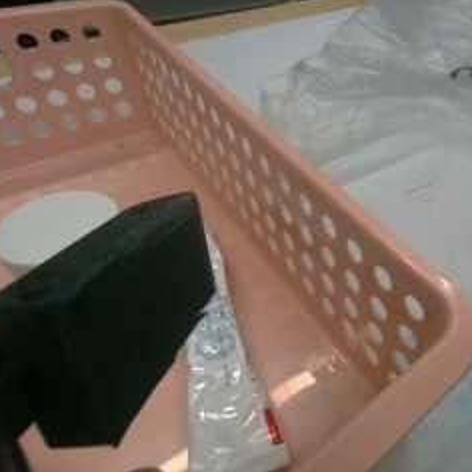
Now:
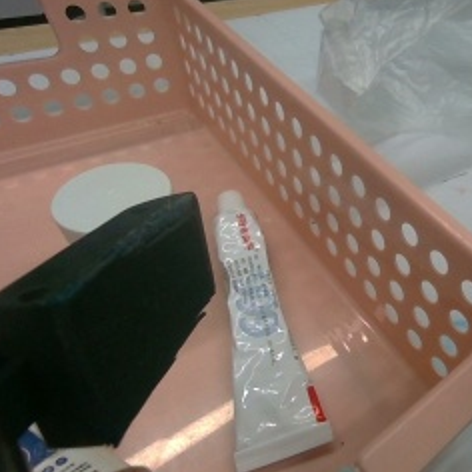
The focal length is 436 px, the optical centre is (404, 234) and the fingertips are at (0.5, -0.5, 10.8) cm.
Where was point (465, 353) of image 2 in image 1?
[411, 365]
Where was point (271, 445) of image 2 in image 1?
[224, 471]
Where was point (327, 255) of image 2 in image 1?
[287, 273]
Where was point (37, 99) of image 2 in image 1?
out of view
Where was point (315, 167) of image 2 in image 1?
[267, 186]
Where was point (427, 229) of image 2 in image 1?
[368, 245]
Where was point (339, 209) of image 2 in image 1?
[291, 227]
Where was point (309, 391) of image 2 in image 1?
[265, 413]
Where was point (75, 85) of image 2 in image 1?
[31, 112]
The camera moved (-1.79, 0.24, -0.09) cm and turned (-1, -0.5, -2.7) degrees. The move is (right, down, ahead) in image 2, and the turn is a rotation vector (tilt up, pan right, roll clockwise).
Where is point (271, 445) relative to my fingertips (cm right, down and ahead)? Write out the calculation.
Same point in image 1: (224, 471)
Lens distortion: small
Without the rotation = (224, 471) rotated by (1, 0.5, 2.7) degrees = (219, 452)
Parallax in x = 219 − 271 = -52 px
Pixels from centre = 219 − 404 = -185 px
Depth = (focal length × move right − pixels from centre × move ahead) / parallax = (436 × (-1.79) − (-185) × (-0.09)) / (-52) = (-780.44 − 16.65) / (-52) = -797.09 / (-52) = 15.3 cm
Right of the camera = (x − centre x) × depth / focal length = (271 − 404) × 15.3 / 436 = -4.7 cm
Down from the camera = (y − centre y) × depth / focal length = (445 − 234) × 15.3 / 436 = 7.4 cm
From the fingertips = (right, down, depth) − fingertips = (-4.7, 7.4, 15.3) − (0.5, -0.5, 10.8) = (-5.2, 7.9, 4.5) cm
Between the fingers? no
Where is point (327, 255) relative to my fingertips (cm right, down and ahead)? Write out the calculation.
Same point in image 1: (287, 273)
Lens distortion: small
Without the rotation = (287, 273) rotated by (1, 0.5, 2.7) degrees = (290, 260)
Parallax in x = 290 − 327 = -37 px
Pixels from centre = 290 − 404 = -114 px
Depth = (focal length × move right − pixels from centre × move ahead) / parallax = (436 × (-1.79) − (-114) × (-0.09)) / (-37) = (-780.44 − 10.26) / (-37) = -790.7 / (-37) = 21.4 cm
Right of the camera = (x − centre x) × depth / focal length = (327 − 404) × 21.4 / 436 = -3.8 cm
Down from the camera = (y − centre y) × depth / focal length = (255 − 234) × 21.4 / 436 = 1.0 cm
From the fingertips = (right, down, depth) − fingertips = (-3.8, 1.0, 21.4) − (0.5, -0.5, 10.8) = (-4.3, 1.5, 10.6) cm
Between the fingers? no
